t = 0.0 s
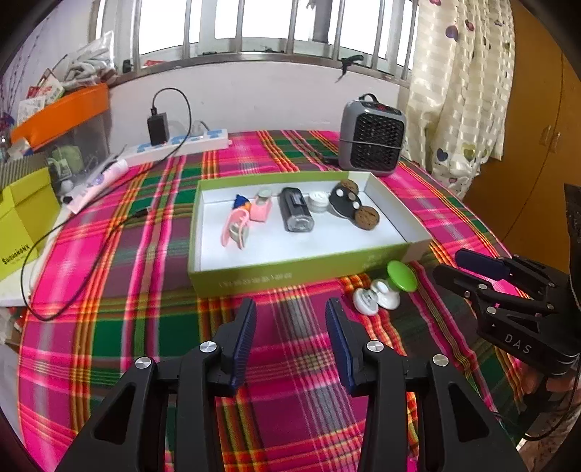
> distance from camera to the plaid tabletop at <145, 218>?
24.8 cm
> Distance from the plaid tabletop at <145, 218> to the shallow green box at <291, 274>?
21.1 cm
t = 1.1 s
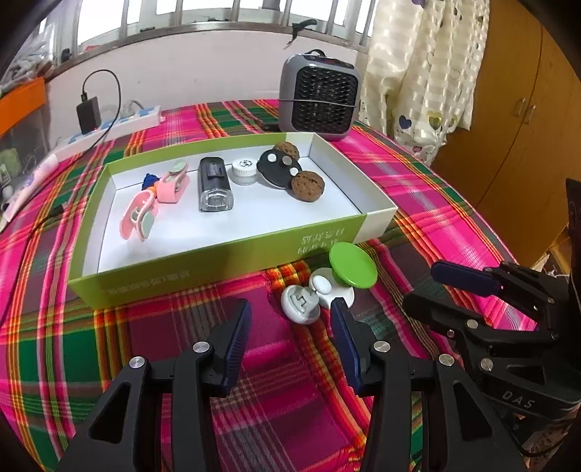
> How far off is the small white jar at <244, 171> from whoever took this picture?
19.7 cm
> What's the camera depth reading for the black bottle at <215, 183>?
17.2 cm
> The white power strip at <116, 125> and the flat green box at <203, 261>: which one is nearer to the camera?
the flat green box
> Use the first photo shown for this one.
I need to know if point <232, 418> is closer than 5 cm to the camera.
no
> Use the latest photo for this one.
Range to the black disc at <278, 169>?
20.7 cm
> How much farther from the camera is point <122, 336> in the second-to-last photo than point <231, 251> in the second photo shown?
2.0 cm
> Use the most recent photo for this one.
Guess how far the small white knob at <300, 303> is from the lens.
12.1 cm
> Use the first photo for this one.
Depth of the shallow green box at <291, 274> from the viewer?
18.2 cm
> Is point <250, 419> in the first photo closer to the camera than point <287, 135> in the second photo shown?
yes
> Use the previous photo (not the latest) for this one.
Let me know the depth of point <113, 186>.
30.7 cm
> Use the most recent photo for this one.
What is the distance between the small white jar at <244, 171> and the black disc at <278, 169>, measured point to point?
3.3 cm
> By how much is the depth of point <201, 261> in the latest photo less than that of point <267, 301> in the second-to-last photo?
6.7 cm
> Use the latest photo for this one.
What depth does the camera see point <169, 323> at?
11.6 cm
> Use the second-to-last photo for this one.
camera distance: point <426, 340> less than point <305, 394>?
no
